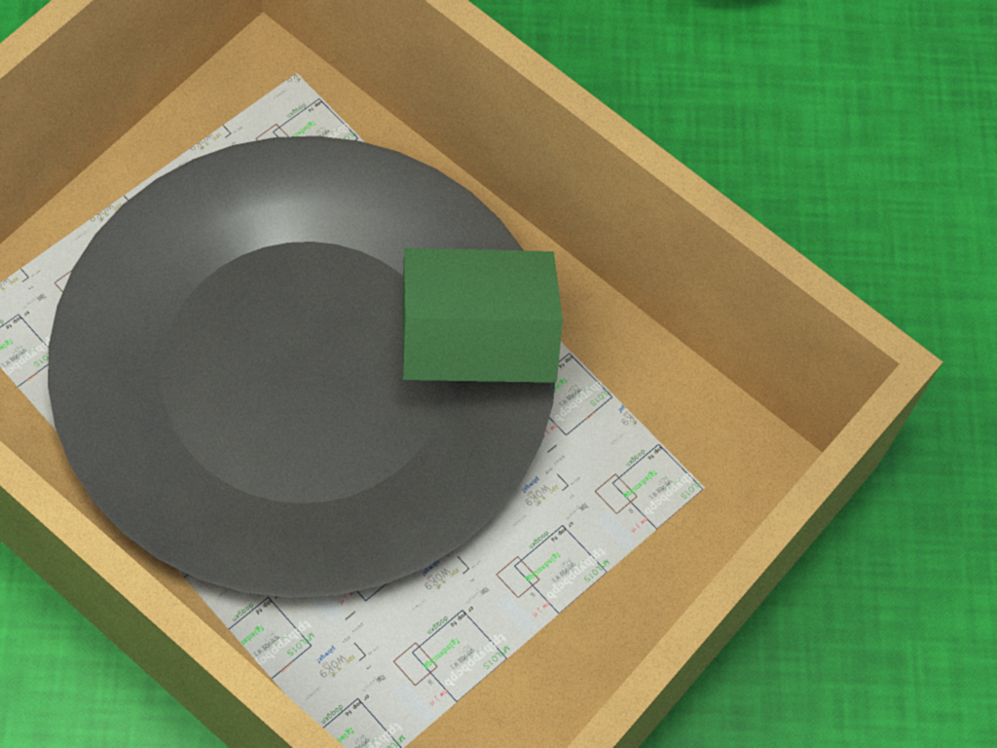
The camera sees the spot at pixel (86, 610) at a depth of 88.2 cm.
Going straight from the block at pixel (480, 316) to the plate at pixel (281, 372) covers 11.5 cm.
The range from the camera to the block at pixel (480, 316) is 88.7 cm.
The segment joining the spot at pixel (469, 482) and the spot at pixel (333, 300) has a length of 11.7 cm.
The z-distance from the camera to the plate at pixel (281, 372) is 94.8 cm.
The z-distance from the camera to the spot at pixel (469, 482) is 92.0 cm.
